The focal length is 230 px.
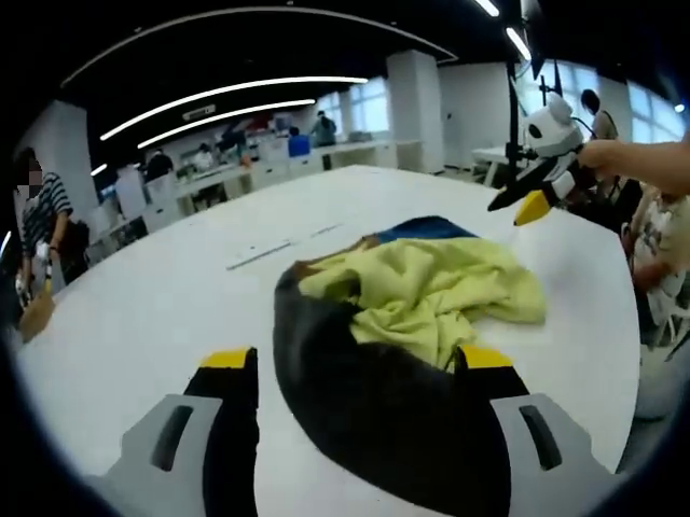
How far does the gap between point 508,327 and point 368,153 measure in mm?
3068

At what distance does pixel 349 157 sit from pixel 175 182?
2426mm

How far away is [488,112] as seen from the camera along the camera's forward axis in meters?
3.150

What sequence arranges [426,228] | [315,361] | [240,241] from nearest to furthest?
[315,361]
[426,228]
[240,241]

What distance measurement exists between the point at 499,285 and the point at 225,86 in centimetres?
534.4

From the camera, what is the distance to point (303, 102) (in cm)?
519.1

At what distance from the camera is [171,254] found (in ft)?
1.446

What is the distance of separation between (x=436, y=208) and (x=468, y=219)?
0.087 metres

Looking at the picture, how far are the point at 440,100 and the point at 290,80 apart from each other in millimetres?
3233

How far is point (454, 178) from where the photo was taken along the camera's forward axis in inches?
144.72

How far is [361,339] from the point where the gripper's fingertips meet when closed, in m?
0.051

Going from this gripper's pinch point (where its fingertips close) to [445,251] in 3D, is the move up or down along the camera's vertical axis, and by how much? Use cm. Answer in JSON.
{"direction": "up", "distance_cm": 5.3}

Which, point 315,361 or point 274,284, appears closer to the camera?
point 315,361

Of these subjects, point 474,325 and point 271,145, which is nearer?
point 474,325

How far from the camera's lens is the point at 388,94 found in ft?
12.973

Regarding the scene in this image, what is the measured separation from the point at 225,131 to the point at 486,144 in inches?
236.48

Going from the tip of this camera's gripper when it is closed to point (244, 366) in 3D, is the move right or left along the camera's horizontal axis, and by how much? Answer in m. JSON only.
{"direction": "left", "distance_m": 0.045}

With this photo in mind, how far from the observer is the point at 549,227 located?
357 mm

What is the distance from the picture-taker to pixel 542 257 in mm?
276

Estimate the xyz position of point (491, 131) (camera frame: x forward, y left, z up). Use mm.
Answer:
(3300, -2591, 2299)

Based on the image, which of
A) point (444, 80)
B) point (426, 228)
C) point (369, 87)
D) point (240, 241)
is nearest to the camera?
point (426, 228)

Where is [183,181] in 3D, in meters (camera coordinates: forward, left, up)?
(3.684, 3.597, 1.528)

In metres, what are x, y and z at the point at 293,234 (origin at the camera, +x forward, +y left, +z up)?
(0.442, 0.119, 0.038)

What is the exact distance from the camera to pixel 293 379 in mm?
146

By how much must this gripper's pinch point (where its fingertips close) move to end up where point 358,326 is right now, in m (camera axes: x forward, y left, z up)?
(0.059, -0.006, -0.010)

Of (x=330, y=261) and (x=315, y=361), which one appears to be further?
(x=330, y=261)

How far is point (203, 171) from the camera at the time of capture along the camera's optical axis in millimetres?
4261
